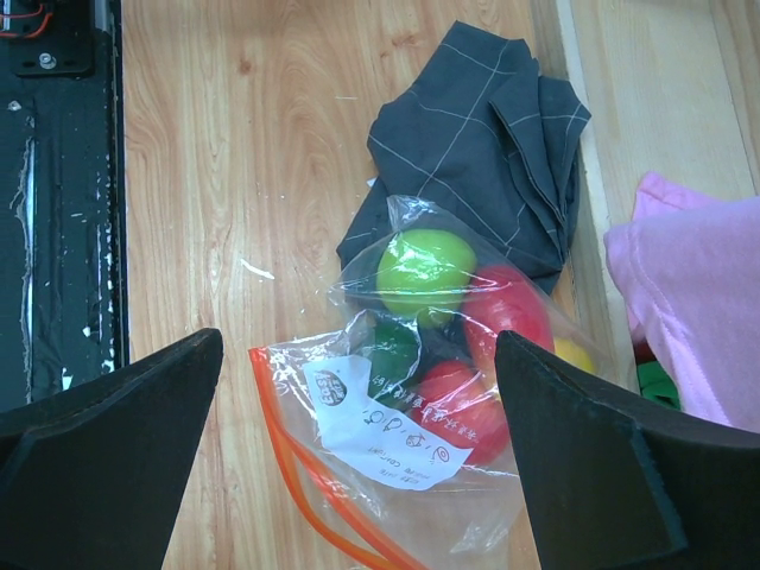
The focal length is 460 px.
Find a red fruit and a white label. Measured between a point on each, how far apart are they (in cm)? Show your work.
Red fruit: at (466, 415), depth ~ 29.8 cm
White label: at (371, 436), depth ~ 30.0 cm
Gap across the image ~ 6.3 cm
Depth gap = 30.0 - 29.8 = 0.2 cm
Straight-line distance = sqrt(gap across the image**2 + depth gap**2) = sqrt(6.3**2 + 0.2**2) = 6.3 cm
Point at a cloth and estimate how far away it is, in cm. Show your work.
Position in the image: (479, 139)
Opposite edges: (370, 136), (577, 193)
Size in the image = sqrt((577 - 370)**2 + (193 - 136)**2) = 215 px
Physical size ~ 19.7 cm
Distance = focal length * physical size / size in the image = 460 * 19.7 / 215 = 42.1 cm
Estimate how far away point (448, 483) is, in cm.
28.6
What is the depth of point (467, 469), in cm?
29.1
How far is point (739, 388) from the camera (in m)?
0.199
